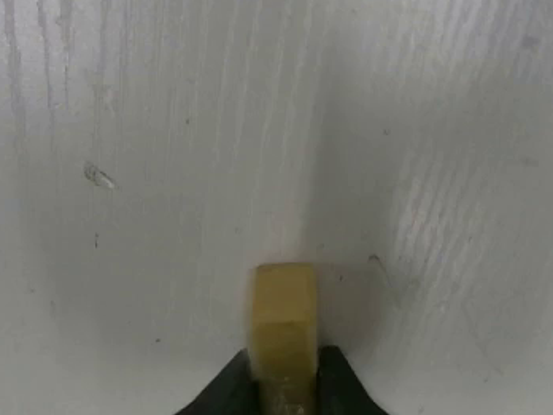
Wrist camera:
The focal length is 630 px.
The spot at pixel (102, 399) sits 0.158m from the camera.
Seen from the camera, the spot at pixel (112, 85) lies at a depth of 0.125m.
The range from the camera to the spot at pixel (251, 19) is 0.118m.
